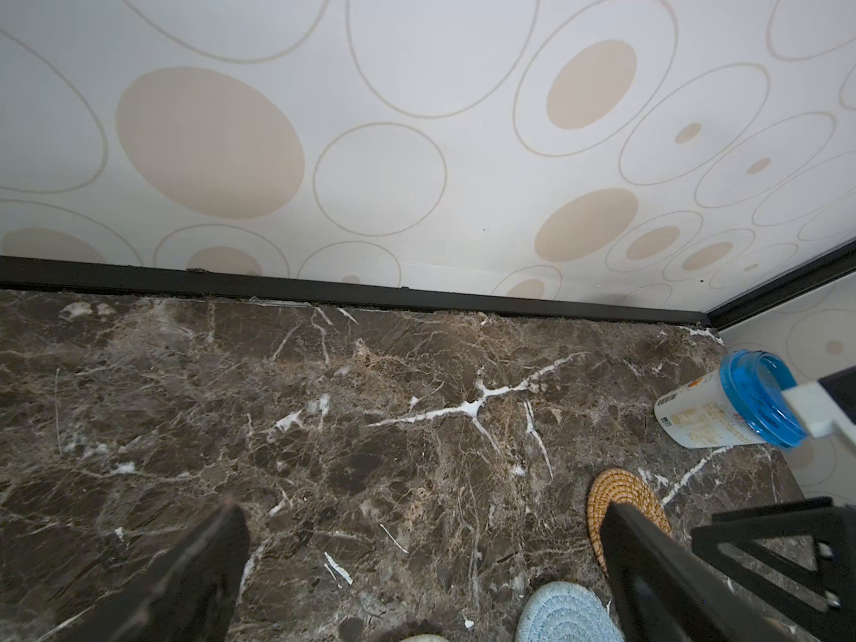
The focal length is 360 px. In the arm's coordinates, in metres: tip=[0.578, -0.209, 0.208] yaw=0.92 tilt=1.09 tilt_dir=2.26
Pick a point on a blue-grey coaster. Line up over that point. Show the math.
Blue-grey coaster: pixel (564, 611)
Where the gripper would land: (313, 550)
Offset right in the picture ≈ 0.200 m
Offset up in the picture ≈ -0.038 m
Picture right, in the arm's axes = (cos(yaw), sin(yaw)) = (cos(0.92), sin(0.92)) = (0.606, 0.796)
Picture up, in the arm's axes = (-sin(yaw), cos(yaw)) = (-0.796, 0.606)
Move = offset right × picture right + offset up × picture up = 0.200 × (0.606, 0.796) + (-0.038) × (-0.796, 0.606) = (0.151, 0.136) m
Target = tip + move = (0.578, -0.209) + (0.151, 0.136) = (0.729, -0.073) m
Length of the move = √(0.151² + 0.136²) = 0.203 m
Lined up to begin with (within 0.02 m)? 0.203 ≥ 0.02, so no
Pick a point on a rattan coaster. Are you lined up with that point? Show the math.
Rattan coaster: pixel (617, 484)
Where the gripper would land: (313, 550)
Offset right in the picture ≈ 0.291 m
Offset up in the picture ≈ 0.056 m
Picture right, in the arm's axes = (cos(yaw), sin(yaw)) = (cos(0.92), sin(0.92)) = (0.606, 0.796)
Picture up, in the arm's axes = (-sin(yaw), cos(yaw)) = (-0.796, 0.606)
Move = offset right × picture right + offset up × picture up = 0.291 × (0.606, 0.796) + 0.056 × (-0.796, 0.606) = (0.132, 0.266) m
Target = tip + move = (0.578, -0.209) + (0.132, 0.266) = (0.710, 0.057) m
Length of the move = √(0.132² + 0.266²) = 0.297 m
Lined up (within 0.02 m)? 0.297 ≥ 0.02, so no
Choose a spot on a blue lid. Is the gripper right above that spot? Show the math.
Blue lid: pixel (756, 375)
Where the gripper would land: (313, 550)
Offset right in the picture ≈ 0.380 m
Offset up in the picture ≈ 0.136 m
Picture right, in the arm's axes = (cos(yaw), sin(yaw)) = (cos(0.92), sin(0.92)) = (0.606, 0.796)
Picture up, in the arm's axes = (-sin(yaw), cos(yaw)) = (-0.796, 0.606)
Move = offset right × picture right + offset up × picture up = 0.380 × (0.606, 0.796) + 0.136 × (-0.796, 0.606) = (0.122, 0.385) m
Target = tip + move = (0.578, -0.209) + (0.122, 0.385) = (0.700, 0.176) m
Length of the move = √(0.122² + 0.385²) = 0.404 m
Lined up (within 0.02 m)? 0.404 ≥ 0.02, so no
